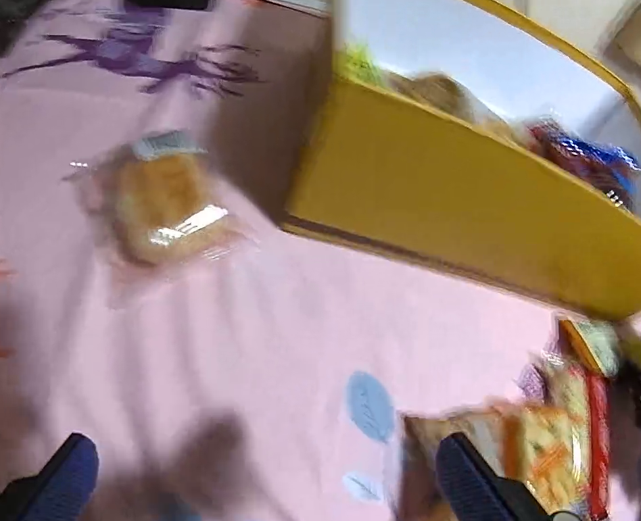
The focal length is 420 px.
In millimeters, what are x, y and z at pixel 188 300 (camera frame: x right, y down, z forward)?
(-73, 21, 222)

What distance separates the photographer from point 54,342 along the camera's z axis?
18.8cm

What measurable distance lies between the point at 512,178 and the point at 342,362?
5.38 inches

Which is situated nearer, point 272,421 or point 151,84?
point 272,421

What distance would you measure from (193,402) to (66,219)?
13.9cm

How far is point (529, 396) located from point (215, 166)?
10.61 inches

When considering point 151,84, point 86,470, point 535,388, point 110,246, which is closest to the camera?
point 86,470

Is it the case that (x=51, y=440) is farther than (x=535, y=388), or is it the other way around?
(x=535, y=388)

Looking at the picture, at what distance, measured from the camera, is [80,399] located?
179mm

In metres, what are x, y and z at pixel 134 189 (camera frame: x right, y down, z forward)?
(-0.098, -0.041, 0.206)

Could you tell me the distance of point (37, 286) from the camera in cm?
19.8

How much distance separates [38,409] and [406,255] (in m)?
0.236

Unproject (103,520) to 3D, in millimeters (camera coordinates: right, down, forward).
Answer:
(-104, 126, 153)

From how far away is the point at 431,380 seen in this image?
0.242 meters

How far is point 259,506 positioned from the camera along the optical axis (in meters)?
0.181

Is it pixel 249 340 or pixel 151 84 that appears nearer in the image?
pixel 249 340

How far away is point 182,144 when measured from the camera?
0.225 m

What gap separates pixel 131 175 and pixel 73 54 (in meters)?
0.203

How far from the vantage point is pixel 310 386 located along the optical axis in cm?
21.9

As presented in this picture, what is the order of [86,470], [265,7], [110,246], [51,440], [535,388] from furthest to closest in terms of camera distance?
[265,7], [535,388], [110,246], [51,440], [86,470]

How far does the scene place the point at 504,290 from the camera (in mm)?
288

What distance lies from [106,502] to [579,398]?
304 millimetres

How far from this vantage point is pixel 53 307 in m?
0.196
